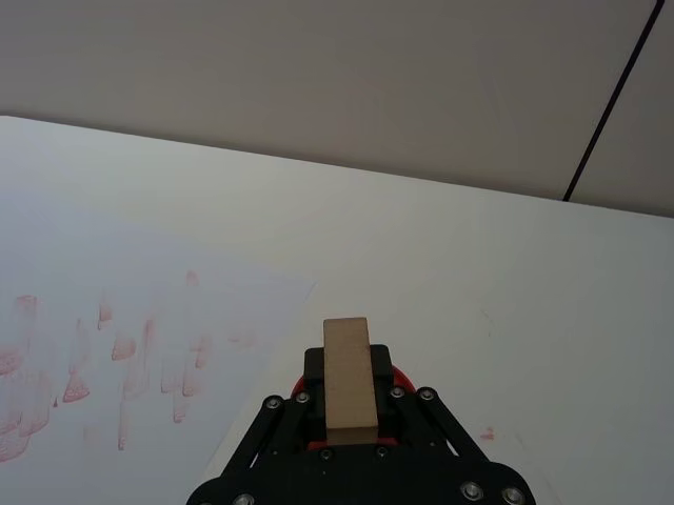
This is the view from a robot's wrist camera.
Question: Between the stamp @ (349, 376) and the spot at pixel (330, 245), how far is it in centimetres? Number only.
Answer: 15.8

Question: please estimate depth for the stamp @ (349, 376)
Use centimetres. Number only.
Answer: 15.1

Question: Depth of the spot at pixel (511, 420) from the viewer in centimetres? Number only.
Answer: 21.4

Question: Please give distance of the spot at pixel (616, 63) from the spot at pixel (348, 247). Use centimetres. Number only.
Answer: 21.5

